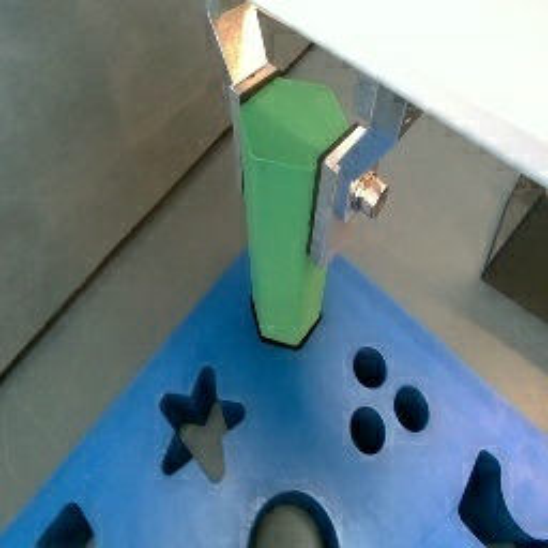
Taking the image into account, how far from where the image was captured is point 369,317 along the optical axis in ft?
0.657

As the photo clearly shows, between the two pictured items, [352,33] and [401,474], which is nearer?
[352,33]

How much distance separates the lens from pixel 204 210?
0.983 feet

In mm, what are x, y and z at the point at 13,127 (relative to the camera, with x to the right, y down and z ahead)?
(-176, -77, 230)

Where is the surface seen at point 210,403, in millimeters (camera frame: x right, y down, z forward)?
(-37, 62, 219)

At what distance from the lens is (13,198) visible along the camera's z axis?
23.2 centimetres

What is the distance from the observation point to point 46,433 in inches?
8.73

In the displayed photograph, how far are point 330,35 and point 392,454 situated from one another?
5.89 inches

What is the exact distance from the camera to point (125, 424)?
0.577 feet

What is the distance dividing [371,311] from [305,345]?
4.4 cm

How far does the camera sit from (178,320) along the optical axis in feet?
0.839

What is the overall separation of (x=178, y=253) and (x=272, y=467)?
16.2 centimetres

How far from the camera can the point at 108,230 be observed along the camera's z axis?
0.893ft

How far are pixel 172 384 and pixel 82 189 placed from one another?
15.1 centimetres

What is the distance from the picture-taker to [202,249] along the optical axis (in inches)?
11.13

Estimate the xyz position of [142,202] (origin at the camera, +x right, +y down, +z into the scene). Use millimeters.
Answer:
(-108, -48, 288)

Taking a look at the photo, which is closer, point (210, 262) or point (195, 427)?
point (195, 427)

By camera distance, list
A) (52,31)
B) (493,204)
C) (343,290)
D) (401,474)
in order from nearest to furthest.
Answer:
(401,474)
(343,290)
(52,31)
(493,204)

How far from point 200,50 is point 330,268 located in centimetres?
21.1

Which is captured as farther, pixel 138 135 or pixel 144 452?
pixel 138 135

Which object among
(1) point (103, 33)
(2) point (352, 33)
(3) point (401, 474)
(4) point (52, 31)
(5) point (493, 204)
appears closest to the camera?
(2) point (352, 33)

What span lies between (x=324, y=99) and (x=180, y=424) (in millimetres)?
168

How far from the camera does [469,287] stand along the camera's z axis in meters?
0.266
